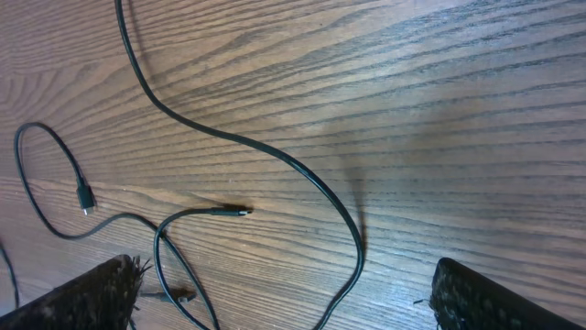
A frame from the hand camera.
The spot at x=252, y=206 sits 235 millimetres from the camera.
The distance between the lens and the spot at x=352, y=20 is 171 millimetres.
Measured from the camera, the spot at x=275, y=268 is 241 millimetres away.
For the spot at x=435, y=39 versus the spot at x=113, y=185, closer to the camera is the spot at x=435, y=39.
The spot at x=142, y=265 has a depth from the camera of 320 millimetres.
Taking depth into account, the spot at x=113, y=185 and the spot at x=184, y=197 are 99 millimetres apart.
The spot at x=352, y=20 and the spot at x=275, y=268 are 188 millimetres apart.
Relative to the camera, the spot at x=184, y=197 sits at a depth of 266 millimetres.
